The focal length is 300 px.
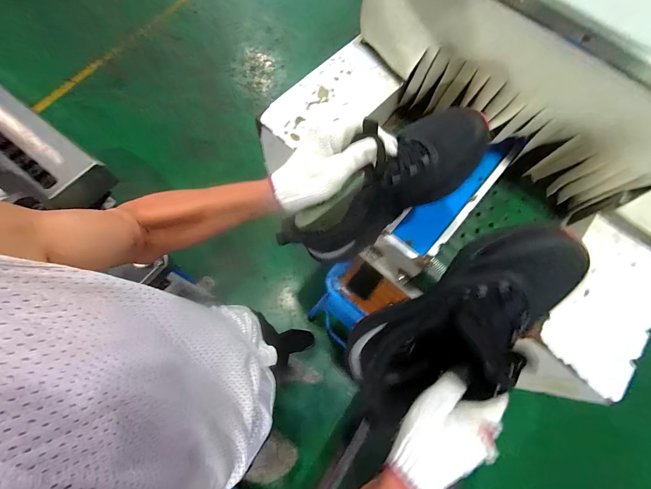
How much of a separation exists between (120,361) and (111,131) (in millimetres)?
1883

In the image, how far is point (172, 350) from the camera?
0.316m

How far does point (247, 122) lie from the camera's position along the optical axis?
5.879ft

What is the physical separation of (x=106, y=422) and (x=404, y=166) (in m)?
0.367

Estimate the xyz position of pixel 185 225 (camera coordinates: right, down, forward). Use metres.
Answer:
(-0.186, -0.025, 0.394)

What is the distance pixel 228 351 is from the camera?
0.415m

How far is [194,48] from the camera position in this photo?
176.5cm

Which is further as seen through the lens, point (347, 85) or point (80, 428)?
point (347, 85)

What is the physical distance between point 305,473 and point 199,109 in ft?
6.351

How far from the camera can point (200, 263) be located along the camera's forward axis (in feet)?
4.796

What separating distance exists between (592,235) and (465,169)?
10.98 inches

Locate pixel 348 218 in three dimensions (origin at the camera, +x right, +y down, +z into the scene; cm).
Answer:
(3.1, -3.5, 39.6)

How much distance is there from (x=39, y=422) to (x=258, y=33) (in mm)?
2224

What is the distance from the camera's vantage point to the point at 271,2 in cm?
190.6

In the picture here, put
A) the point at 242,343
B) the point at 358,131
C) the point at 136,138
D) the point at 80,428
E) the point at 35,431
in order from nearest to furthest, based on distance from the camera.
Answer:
the point at 35,431 < the point at 80,428 < the point at 358,131 < the point at 242,343 < the point at 136,138

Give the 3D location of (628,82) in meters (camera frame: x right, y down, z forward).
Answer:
(0.405, -0.216, 0.397)

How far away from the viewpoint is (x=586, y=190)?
54.1cm

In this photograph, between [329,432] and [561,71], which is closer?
[561,71]

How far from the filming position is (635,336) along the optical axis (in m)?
0.444

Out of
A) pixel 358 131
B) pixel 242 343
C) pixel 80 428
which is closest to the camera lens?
pixel 80 428

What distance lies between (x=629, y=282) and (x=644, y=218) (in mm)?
103

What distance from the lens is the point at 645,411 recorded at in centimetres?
173.1

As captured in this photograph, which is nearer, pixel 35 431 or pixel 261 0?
pixel 35 431
